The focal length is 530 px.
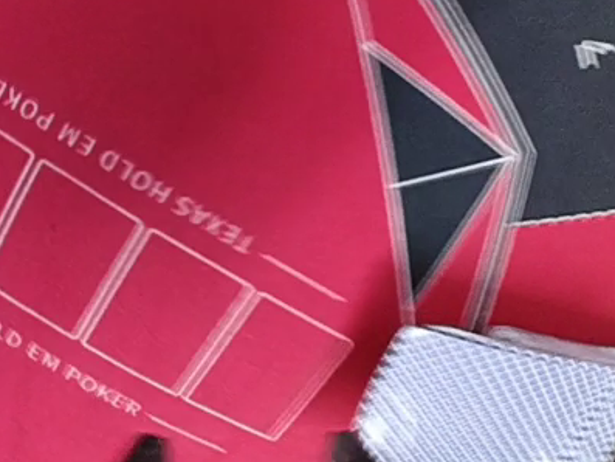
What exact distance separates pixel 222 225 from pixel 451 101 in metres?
0.077

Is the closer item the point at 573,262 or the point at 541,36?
the point at 541,36

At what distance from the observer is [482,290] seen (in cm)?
17.0

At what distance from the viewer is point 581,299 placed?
0.589ft

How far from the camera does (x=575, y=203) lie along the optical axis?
168mm

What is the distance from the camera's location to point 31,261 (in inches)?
5.57

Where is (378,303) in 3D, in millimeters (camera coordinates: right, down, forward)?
(22, 23, 164)

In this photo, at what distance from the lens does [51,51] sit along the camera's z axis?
126 millimetres

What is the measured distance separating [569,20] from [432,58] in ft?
0.175

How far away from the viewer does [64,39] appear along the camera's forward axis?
0.413 ft

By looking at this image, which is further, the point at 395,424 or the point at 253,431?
the point at 253,431

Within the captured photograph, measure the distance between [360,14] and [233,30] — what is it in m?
0.036

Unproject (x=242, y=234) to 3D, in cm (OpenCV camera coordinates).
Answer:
(-1.9, 0.1, 15.0)

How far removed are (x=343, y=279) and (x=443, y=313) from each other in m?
0.038

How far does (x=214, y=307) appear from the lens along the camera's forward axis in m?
0.155

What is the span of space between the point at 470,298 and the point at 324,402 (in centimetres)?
5.9

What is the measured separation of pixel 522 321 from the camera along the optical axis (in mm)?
176

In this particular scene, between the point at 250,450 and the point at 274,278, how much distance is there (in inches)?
2.58

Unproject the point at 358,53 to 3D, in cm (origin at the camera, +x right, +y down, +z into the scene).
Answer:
(1.5, -4.9, 14.2)

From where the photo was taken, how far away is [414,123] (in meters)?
0.150
